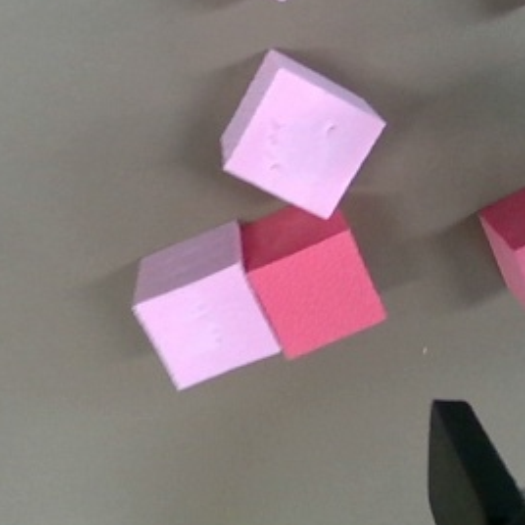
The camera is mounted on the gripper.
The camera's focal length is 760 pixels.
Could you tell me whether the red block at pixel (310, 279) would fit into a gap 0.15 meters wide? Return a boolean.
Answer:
True
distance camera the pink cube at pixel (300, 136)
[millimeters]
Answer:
389 millimeters
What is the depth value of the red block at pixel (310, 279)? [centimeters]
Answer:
41.3 centimeters
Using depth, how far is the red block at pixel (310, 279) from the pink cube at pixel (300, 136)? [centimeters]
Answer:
8.1 centimeters
